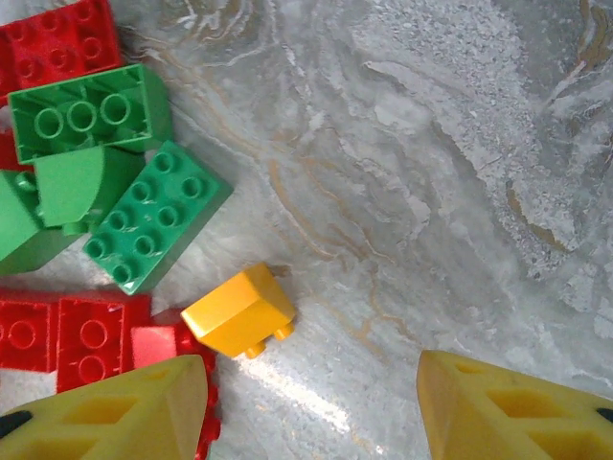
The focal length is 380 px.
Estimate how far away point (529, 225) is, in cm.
16.0
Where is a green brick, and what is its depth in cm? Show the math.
Position in the image: (175, 194)
Edge pixels: (110, 275), (201, 163)
Size in pixels = sqrt((201 - 110)**2 + (275 - 163)**2) = 144 px
Physical size ~ 6.1 cm
Depth = focal length * physical size / size in pixels = 380 * 6.1 / 144 = 16.1 cm
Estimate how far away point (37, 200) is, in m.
0.160
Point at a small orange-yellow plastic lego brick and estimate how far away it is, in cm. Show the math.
Position in the image: (250, 309)
Edge pixels: (204, 344), (283, 291)
Size in pixels = sqrt((283 - 204)**2 + (344 - 291)**2) = 95 px
Physical size ~ 4.0 cm
Depth = focal length * physical size / size in pixels = 380 * 4.0 / 95 = 16.0 cm
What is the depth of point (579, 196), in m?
0.157
